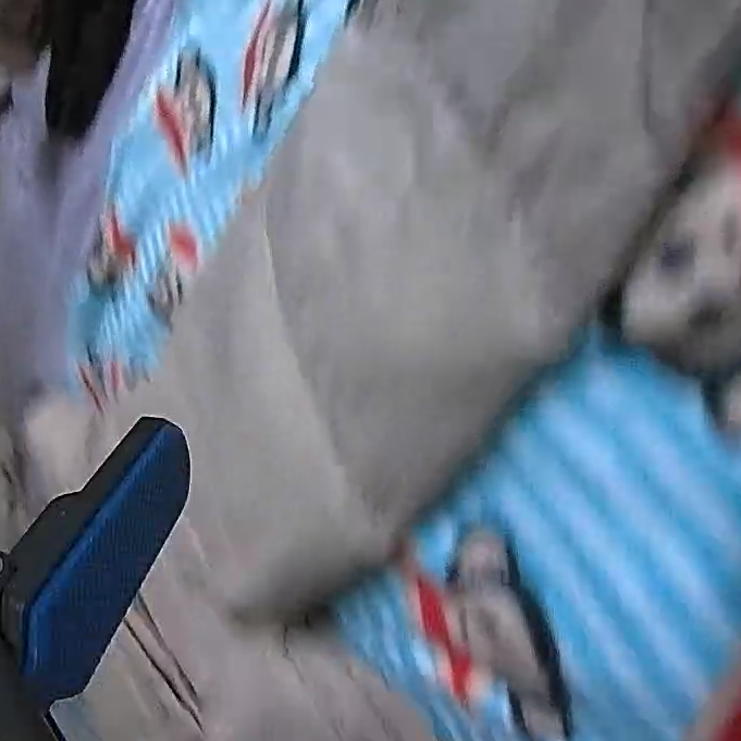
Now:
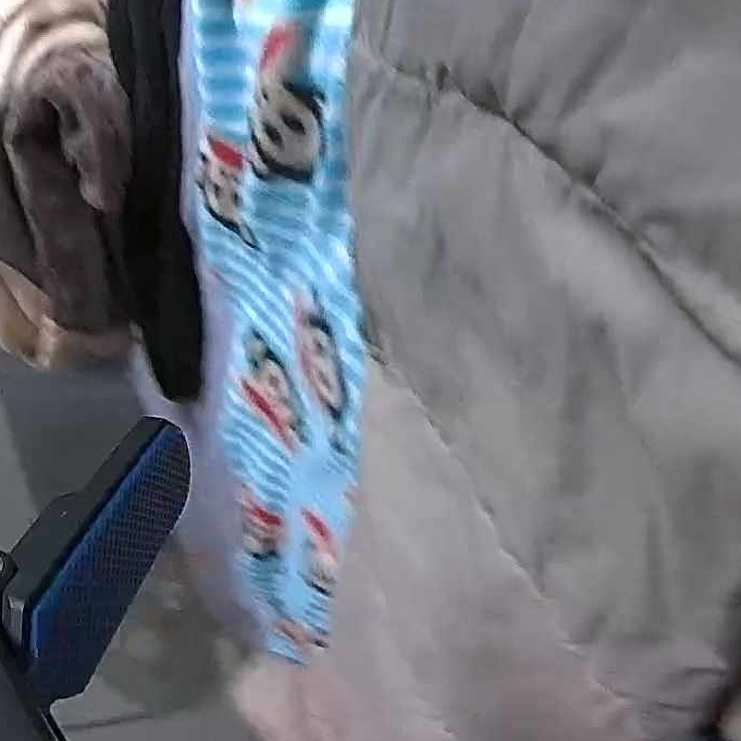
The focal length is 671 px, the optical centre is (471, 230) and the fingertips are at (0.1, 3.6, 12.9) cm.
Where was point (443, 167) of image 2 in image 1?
out of view
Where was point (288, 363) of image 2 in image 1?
[222, 76]
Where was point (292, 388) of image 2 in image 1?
[215, 103]
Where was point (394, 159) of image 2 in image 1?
out of view
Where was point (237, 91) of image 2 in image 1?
out of view
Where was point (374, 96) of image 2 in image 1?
out of view
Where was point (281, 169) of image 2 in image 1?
out of view
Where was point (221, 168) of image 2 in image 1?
out of view
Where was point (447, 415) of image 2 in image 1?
[443, 17]
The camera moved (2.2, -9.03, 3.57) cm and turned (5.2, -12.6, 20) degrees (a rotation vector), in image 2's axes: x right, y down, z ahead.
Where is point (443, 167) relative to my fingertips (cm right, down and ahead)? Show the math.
Match in image 1: out of view, so can't triangulate
Depth by eye: about 13.5 cm
Right of the camera = (x - centre x) * depth / focal length = (443 - 471) * 13.5 / 671 = -0.6 cm
Down from the camera = (y - centre y) * depth / focal length = (167 - 230) * 13.5 / 671 = -1.3 cm
From the fingertips = (right, down, depth) - fingertips = (-0.6, -1.3, 13.5) - (0.1, 3.6, 12.9) = (-0.7, -4.9, 0.6) cm
If I closed now, would that point be between the fingertips? no
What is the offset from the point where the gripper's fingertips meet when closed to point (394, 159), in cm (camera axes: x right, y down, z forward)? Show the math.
Match in image 1: out of view, so can't triangulate
Depth by eye: about 15.1 cm
Right of the camera = (x - centre x) * depth / focal length = (394 - 471) * 15.1 / 671 = -1.7 cm
Down from the camera = (y - centre y) * depth / focal length = (159 - 230) * 15.1 / 671 = -1.6 cm
From the fingertips = (right, down, depth) - fingertips = (-1.7, -1.6, 15.1) - (0.1, 3.6, 12.9) = (-1.8, -5.2, 2.2) cm
If I closed now, would that point be between the fingertips? no
